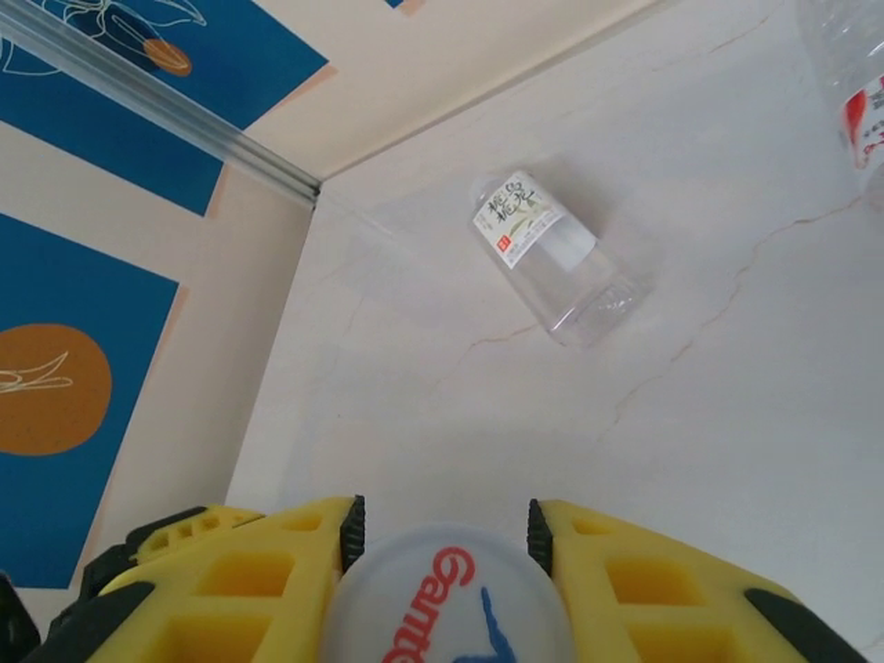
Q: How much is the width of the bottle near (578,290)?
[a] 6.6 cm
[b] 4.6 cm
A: [a] 6.6 cm
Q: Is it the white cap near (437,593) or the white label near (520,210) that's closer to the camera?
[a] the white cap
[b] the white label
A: [a] the white cap
